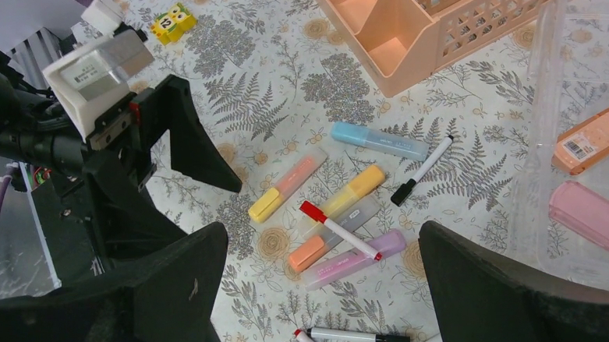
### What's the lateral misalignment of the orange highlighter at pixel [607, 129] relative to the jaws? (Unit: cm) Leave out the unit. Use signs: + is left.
-18.3

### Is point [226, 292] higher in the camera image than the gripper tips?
no

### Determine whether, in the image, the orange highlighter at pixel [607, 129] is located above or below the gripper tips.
above

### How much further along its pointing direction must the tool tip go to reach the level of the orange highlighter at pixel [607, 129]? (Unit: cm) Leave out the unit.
8.5

